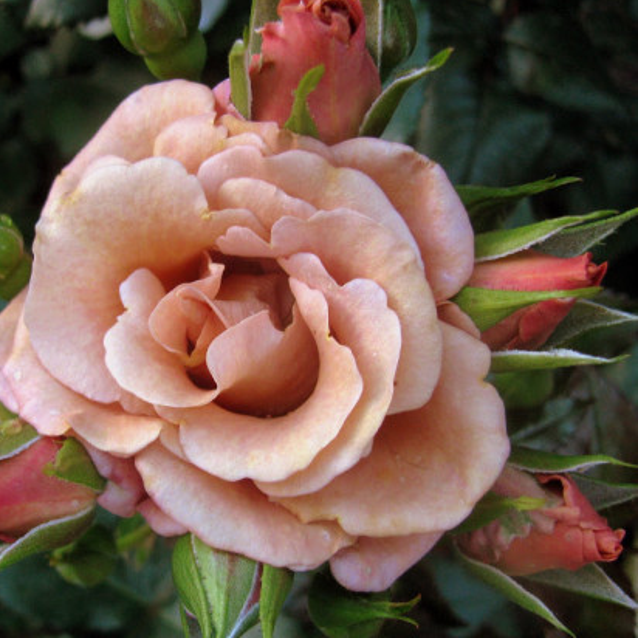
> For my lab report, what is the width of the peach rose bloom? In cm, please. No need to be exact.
8
